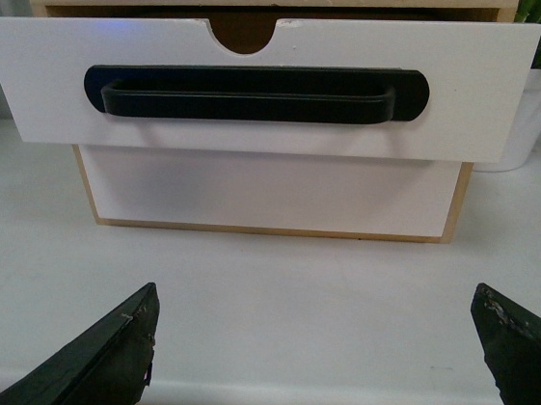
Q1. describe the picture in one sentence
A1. A small wooden unit with a white drawer pulled partly open sits on a pale surface, with two dark gripper fingers in the lower corners.

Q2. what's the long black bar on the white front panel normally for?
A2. It's a handle for pulling something open or pushing it shut.

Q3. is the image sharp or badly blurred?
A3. fairly sharp, slightly soft

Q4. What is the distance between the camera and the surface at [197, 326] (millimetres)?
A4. 273 mm

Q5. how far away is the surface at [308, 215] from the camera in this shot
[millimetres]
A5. 358 mm

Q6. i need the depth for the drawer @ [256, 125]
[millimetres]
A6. 250 mm

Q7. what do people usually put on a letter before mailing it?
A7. a postage stamp

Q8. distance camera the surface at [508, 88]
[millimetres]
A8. 211 mm

